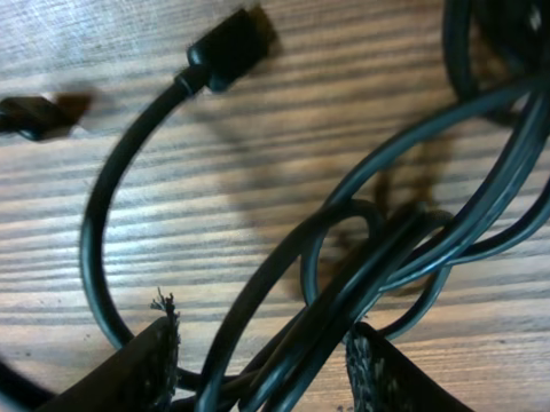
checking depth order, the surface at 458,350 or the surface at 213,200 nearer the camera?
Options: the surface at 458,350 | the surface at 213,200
the surface at 213,200
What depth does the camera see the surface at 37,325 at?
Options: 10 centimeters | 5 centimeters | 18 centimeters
18 centimeters
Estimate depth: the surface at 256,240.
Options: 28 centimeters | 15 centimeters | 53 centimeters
15 centimeters
